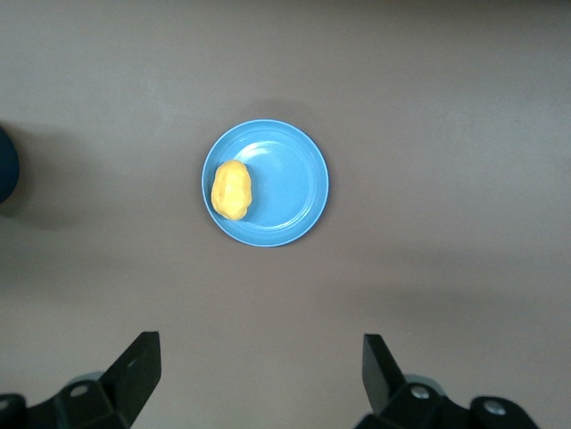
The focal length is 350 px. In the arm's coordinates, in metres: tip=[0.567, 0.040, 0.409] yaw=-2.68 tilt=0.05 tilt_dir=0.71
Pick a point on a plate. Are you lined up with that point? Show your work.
Plate: pixel (284, 161)
Where the gripper would land: (290, 221)
Gap right in the picture ≈ -0.010 m
Gap up in the picture ≈ 0.095 m
Picture right, in the arm's axes = (cos(yaw), sin(yaw)) = (cos(-2.68), sin(-2.68)) = (-0.895, -0.445)
Picture up, in the arm's axes = (-sin(yaw), cos(yaw)) = (0.445, -0.895)
Move = gap right * picture right + gap up * picture up = -0.010 * (-0.895, -0.445) + 0.095 * (0.445, -0.895) = (0.051, -0.081) m
Target = tip + move = (0.567, 0.040) + (0.051, -0.081) = (0.618, -0.041) m
Distance to move = sqrt(0.051^2 + (-0.081)^2) = 0.096 m
Lined up (within 0.02 m)? 0.096 >= 0.02, so no
